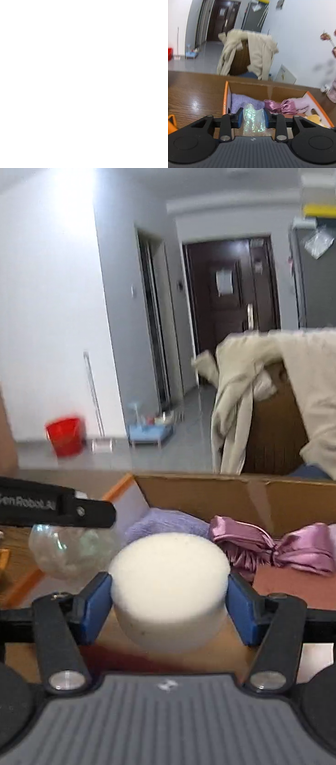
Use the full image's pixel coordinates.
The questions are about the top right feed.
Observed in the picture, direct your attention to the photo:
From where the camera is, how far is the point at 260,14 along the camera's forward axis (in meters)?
2.178

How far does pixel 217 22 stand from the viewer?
3404 mm

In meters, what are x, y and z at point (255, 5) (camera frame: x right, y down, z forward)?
(0.083, -2.157, 2.000)

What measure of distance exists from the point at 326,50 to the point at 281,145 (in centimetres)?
97.7

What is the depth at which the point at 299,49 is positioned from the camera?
104.5cm

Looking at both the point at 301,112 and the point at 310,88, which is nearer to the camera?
the point at 301,112

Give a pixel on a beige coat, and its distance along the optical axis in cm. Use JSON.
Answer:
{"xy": [254, 54], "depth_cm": 89.0}

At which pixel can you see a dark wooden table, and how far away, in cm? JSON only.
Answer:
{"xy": [189, 93], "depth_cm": 28.1}

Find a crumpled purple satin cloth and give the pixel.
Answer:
(281, 105)

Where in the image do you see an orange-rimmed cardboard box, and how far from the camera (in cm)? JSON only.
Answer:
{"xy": [267, 89], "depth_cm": 32.3}

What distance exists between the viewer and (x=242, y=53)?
0.881 metres

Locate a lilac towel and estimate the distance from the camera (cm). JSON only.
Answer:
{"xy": [243, 101], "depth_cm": 26.3}

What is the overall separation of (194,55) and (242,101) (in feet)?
8.109

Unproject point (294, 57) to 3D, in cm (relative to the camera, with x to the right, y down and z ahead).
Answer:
(55.2, -35.2, 114.1)

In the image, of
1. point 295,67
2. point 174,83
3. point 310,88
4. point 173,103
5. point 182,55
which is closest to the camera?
point 173,103

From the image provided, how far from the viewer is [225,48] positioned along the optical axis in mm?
814

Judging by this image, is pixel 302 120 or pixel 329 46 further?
pixel 329 46

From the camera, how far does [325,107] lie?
419 mm

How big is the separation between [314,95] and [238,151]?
608 mm

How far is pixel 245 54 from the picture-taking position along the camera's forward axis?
0.892 m

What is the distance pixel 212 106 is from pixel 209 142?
0.239 meters

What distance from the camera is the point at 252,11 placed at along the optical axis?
2103 mm
